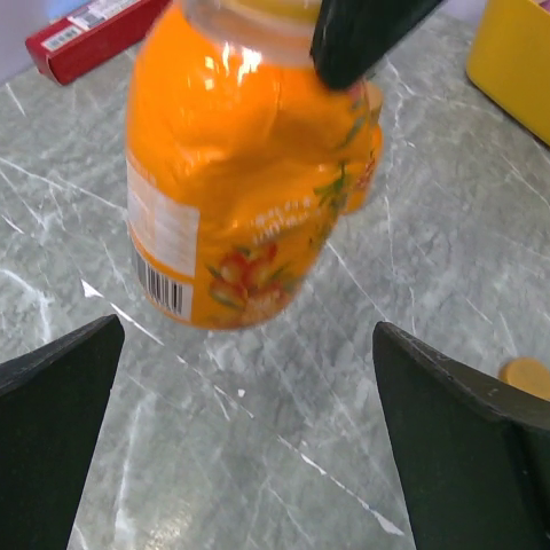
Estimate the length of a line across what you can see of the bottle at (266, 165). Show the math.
Real size ≈ 6.1 cm
Edge pixels: (127, 165), (366, 165)
Apparent size = 366 - 127 = 239 px
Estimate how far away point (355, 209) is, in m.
0.443
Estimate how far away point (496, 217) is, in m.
0.447
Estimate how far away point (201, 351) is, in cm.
37.0
